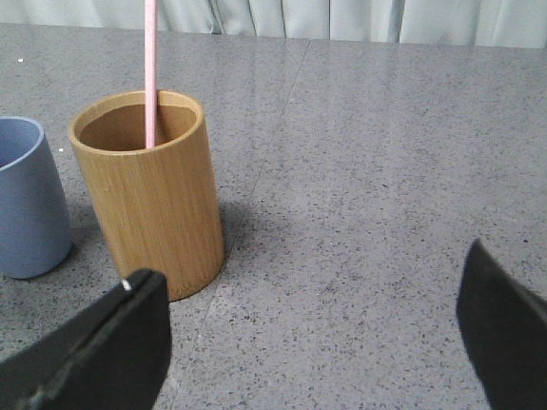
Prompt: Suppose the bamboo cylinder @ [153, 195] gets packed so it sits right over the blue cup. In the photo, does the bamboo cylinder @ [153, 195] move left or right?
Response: left

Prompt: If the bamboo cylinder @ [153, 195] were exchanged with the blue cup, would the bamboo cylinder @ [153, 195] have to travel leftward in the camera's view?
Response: yes

